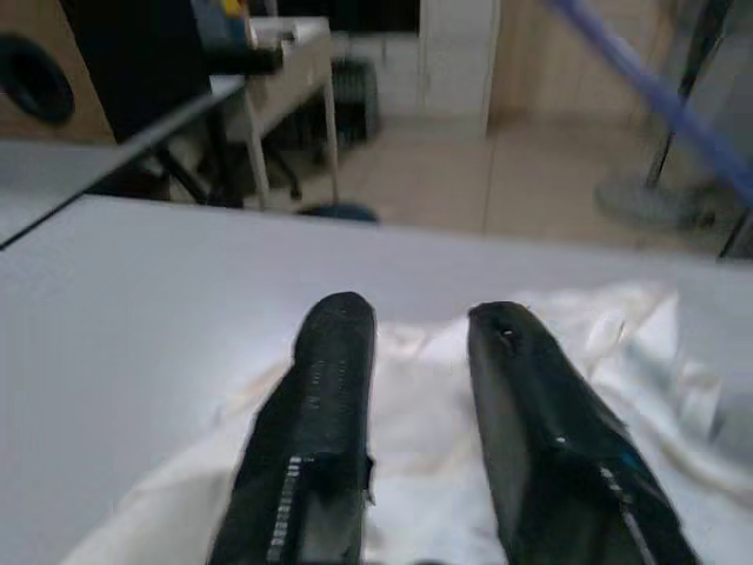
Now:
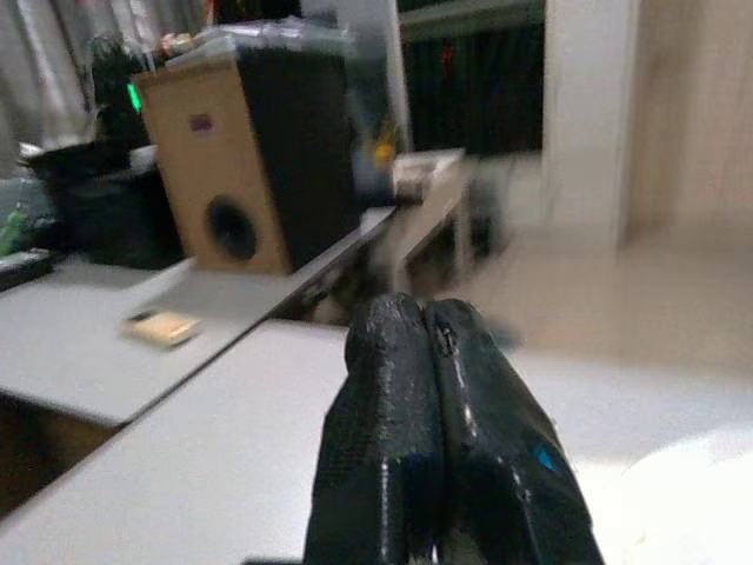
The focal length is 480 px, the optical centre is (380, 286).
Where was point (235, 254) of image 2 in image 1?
[42, 117]
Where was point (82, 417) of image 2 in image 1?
out of view
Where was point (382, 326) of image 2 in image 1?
on the gripper
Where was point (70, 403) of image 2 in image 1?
out of view
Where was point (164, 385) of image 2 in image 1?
out of view
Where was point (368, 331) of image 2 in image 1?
on the gripper
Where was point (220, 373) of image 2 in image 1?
[23, 254]
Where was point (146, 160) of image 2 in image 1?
out of view
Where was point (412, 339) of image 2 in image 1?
on the gripper
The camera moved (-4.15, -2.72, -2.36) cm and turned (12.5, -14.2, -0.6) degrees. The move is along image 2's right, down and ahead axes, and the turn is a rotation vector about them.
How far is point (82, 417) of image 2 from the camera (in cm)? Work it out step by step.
In image 1: out of view, so can't triangulate
Depth ≈ 53.2 cm
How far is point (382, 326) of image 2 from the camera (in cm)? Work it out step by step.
In image 1: it moves with the camera, so can't triangulate
Depth ≈ 7.7 cm
